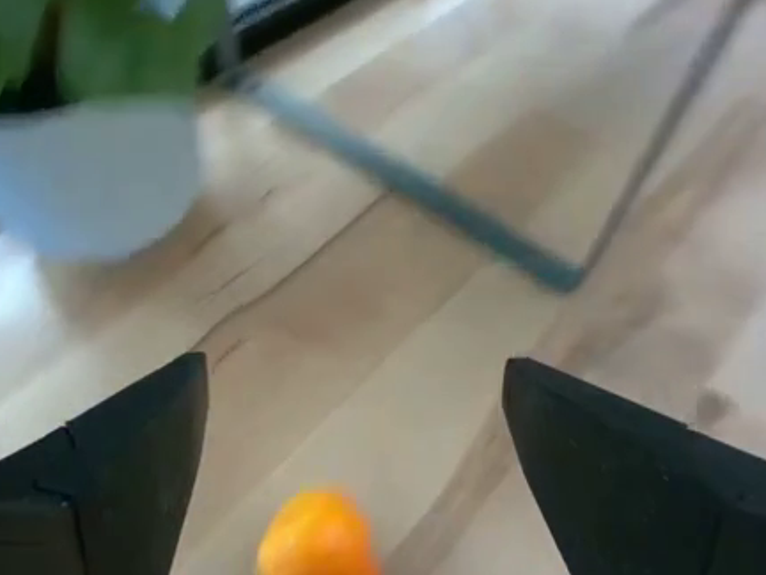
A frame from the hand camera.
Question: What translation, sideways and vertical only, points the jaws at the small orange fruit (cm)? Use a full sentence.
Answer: The in-plane displacement between the gripper axis and the small orange fruit amounts to 0.8 centimetres to the left and 6.5 centimetres down.

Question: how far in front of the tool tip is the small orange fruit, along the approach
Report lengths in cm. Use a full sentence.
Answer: The forward offset of the small orange fruit from the gripper's fingertips along the tool axis is 2.0 centimetres.

